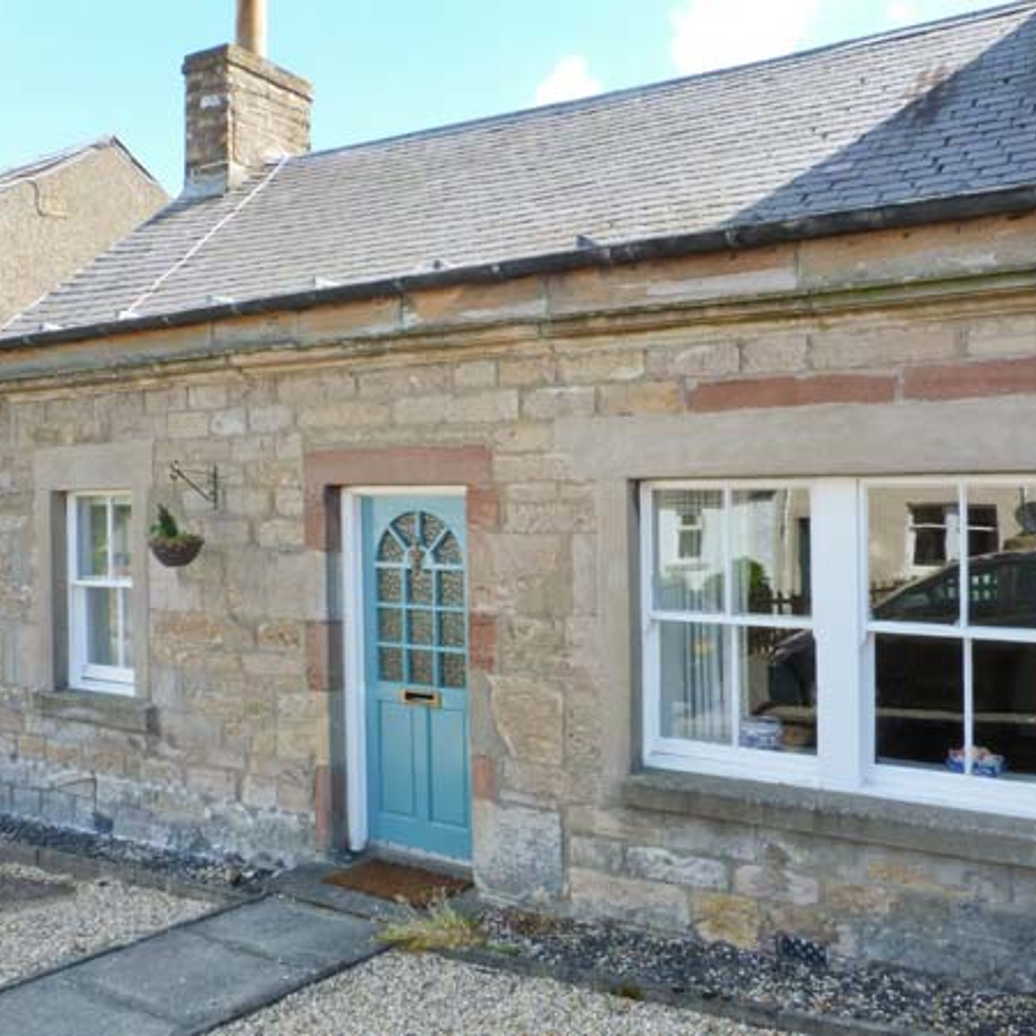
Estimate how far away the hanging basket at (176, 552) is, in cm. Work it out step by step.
Edge pixels: (149, 549), (204, 544)
Real span ≈ 34.5 cm
Span in the image = √((204 − 149)² + (549 − 544)²) = 55 px
Focal length ≈ 1130 px
Depth = focal length × real span ÷ span in the image = 1130 × 34.5 ÷ 55 = 708.8 cm
